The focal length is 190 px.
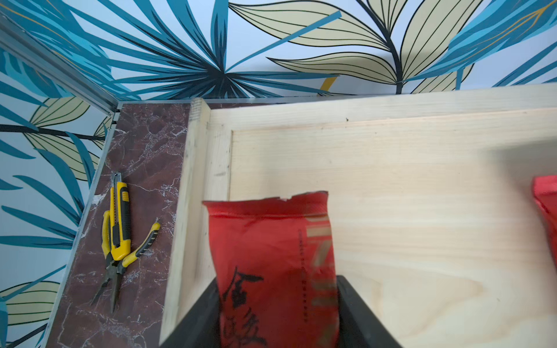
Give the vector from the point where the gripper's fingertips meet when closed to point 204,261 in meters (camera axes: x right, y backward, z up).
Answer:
(-0.048, -0.030, -0.003)

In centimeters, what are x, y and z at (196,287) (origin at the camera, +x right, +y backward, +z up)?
(-5.0, -12.0, -6.6)

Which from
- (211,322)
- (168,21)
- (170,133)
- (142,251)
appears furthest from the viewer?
(170,133)

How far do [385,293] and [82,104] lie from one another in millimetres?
641

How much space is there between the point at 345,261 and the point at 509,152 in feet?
0.432

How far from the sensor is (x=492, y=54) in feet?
1.048

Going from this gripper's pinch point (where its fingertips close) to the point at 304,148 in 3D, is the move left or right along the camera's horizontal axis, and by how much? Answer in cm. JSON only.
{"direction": "right", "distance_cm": 2.0}

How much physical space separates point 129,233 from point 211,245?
37.4 cm

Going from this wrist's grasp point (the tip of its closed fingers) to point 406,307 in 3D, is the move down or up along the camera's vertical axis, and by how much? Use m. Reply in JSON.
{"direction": "down", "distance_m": 0.024}

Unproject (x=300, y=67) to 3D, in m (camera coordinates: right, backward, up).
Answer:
(0.042, -0.360, 0.184)

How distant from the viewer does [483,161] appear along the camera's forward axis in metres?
0.132

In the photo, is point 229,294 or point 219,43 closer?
point 229,294

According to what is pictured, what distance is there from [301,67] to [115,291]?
0.494m

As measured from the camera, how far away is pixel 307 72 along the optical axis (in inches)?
14.51

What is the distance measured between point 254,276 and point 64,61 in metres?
0.556

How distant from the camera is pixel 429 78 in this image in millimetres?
369

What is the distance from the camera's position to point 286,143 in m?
0.150

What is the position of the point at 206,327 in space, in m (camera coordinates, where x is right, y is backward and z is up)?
(-0.025, -0.068, -0.050)

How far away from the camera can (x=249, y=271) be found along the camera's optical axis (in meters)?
0.081

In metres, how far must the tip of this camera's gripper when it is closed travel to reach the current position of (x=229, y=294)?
0.025

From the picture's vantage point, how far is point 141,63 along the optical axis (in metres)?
0.373

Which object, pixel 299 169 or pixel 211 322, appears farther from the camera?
pixel 299 169

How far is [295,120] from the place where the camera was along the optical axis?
5.96 inches

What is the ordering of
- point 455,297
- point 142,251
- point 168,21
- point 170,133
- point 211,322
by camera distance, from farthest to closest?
point 170,133, point 142,251, point 168,21, point 455,297, point 211,322

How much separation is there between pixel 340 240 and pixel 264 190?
6.1 centimetres

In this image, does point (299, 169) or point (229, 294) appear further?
point (299, 169)

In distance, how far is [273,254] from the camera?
81mm
